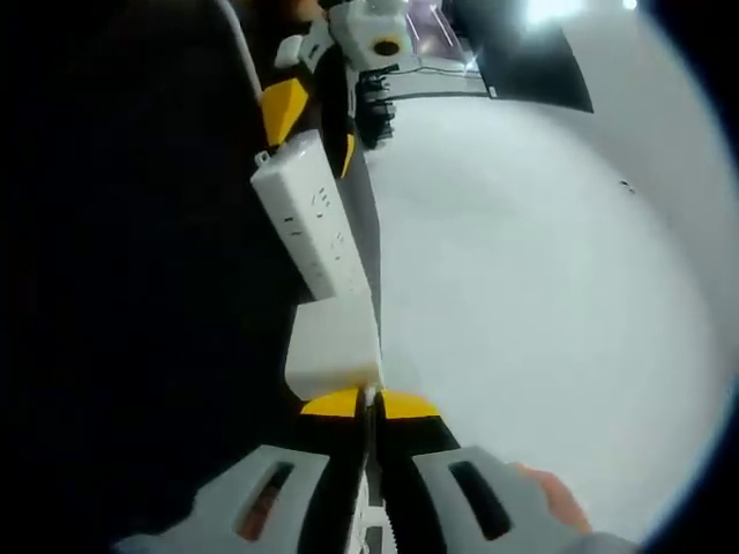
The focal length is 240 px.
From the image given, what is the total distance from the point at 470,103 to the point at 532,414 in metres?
2.39

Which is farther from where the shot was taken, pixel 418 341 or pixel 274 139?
pixel 418 341

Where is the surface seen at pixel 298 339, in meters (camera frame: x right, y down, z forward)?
(-0.043, 0.036, 0.136)

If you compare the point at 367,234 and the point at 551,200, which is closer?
the point at 367,234

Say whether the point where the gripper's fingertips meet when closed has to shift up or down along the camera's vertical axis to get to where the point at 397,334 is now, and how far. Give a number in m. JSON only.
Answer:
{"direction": "down", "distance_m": 0.090}

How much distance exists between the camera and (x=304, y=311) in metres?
0.15

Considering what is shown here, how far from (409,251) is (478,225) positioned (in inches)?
10.76

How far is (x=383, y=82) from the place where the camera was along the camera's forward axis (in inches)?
40.50

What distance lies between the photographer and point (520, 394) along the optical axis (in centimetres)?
46.2

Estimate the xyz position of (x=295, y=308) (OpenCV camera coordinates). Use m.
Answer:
(-0.059, 0.023, 0.181)

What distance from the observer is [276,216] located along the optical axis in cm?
14.8

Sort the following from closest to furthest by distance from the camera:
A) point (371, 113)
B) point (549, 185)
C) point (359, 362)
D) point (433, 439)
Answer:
point (433, 439) < point (359, 362) < point (549, 185) < point (371, 113)

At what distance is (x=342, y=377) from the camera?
0.12 meters

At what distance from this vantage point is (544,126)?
1.28 meters

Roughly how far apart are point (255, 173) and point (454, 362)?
57.2 cm

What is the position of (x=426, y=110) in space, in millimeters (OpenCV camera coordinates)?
(458, -1394, 1631)

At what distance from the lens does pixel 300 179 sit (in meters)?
0.14

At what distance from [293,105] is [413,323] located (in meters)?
0.58

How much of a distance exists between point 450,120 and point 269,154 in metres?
1.78

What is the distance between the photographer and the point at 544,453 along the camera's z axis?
1.164ft

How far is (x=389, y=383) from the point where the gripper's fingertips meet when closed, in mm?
472

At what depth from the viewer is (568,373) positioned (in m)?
0.45

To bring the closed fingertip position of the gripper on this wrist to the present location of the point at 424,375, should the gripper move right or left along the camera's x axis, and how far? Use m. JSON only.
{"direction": "right", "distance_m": 0.117}

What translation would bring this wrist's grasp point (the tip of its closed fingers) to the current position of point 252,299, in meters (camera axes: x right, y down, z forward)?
(-0.081, -0.043, 0.003)

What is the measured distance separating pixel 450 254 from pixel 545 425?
1.899 feet

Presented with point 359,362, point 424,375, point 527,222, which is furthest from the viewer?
point 527,222

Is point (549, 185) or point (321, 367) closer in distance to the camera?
point (321, 367)
